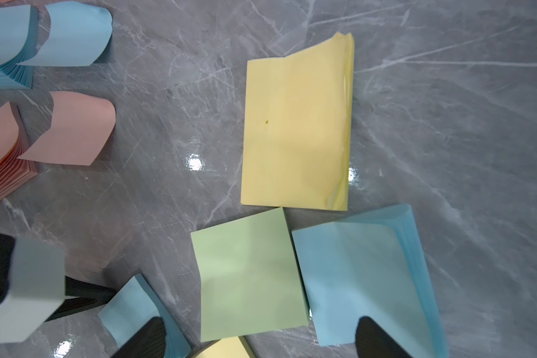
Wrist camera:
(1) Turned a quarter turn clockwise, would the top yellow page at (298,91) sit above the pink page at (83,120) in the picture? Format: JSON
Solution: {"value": "no"}
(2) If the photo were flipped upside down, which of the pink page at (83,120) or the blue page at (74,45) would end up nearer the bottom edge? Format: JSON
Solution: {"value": "the blue page"}
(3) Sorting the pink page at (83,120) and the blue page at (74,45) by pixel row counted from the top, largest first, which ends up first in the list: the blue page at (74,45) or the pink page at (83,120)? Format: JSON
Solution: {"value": "the pink page"}
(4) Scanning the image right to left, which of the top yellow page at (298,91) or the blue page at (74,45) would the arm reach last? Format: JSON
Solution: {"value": "the blue page"}
